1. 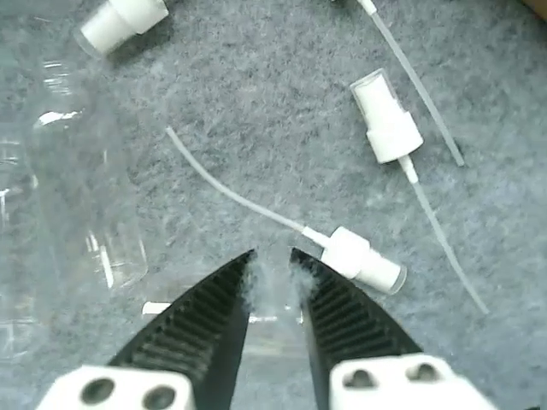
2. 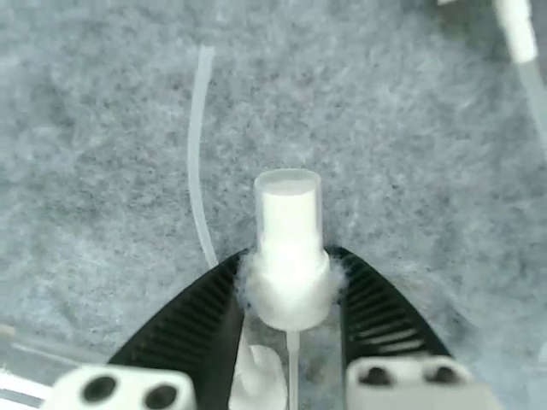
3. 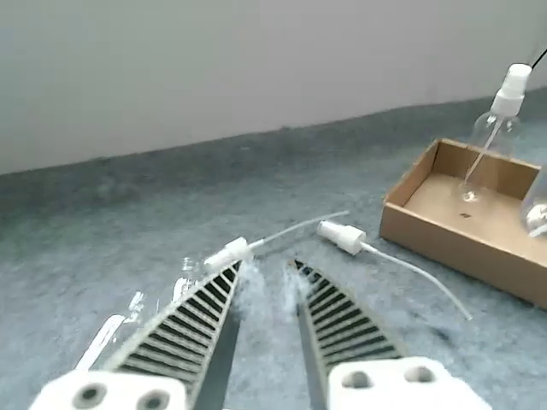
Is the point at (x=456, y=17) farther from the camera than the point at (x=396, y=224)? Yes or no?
Yes.
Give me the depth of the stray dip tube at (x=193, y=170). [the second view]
The distance from the camera to the stray dip tube at (x=193, y=170) is 12 centimeters.
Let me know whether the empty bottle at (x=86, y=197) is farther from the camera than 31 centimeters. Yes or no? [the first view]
No.
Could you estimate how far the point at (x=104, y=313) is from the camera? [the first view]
From where the picture was taken, the point at (x=104, y=313) is about 23 centimeters away.
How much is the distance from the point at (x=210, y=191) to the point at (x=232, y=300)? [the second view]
Straight-line distance, the point at (x=210, y=191) to the point at (x=232, y=300): 3 centimeters.
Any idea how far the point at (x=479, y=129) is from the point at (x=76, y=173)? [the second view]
In the real scene, the point at (x=479, y=129) and the point at (x=76, y=173) are separated by 12 centimeters, point to point.
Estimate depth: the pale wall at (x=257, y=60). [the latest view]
Seen from the camera, the pale wall at (x=257, y=60) lies at a depth of 48 centimeters.
